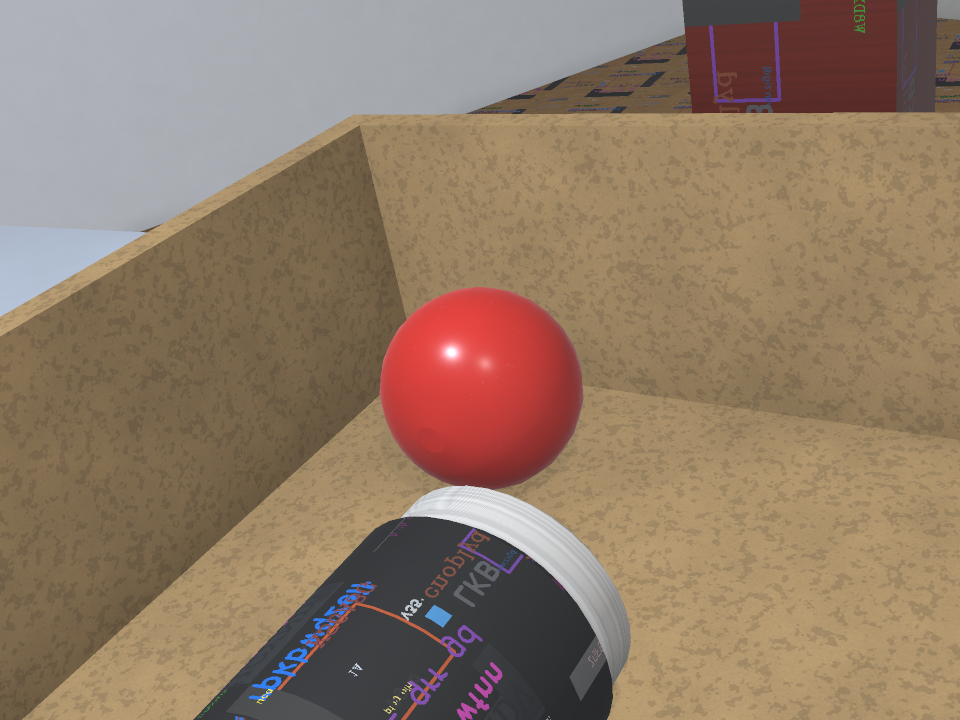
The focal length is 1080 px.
pixel (664, 214) depth estimate: 404 millimetres
pixel (5, 591) → the jar at (446, 625) length: 173 millimetres
direct distance pixel (716, 529)–pixel (941, 106): 2607 millimetres
depth at the jar at (446, 625): 243 millimetres
far object pixel (716, 529) vs pixel (941, 106): pixel (941, 106)
further back: pixel (4, 123) or pixel (444, 260): pixel (4, 123)
pixel (537, 196) z-depth: 430 millimetres
depth to pixel (5, 591): 340 millimetres
